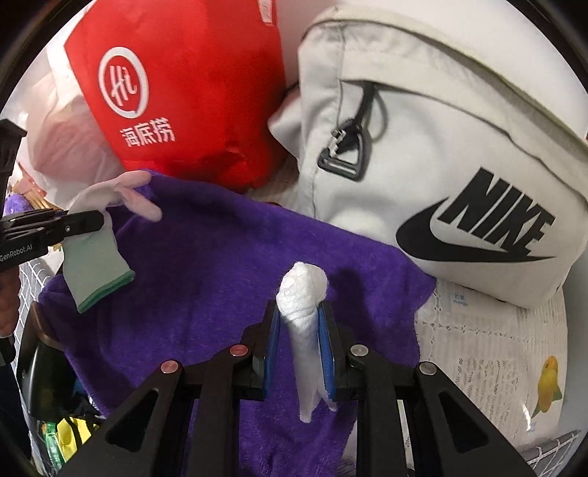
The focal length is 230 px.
**is pixel (448,369) further away than 19 cm from cam
(yes/no)**
no

**the camera and pixel (183,375) more than 10 cm apart? (yes/no)**
no

**Taking depth into account, what's the distance between pixel (313,92) and pixel (183,375)?**
about 17.8 cm

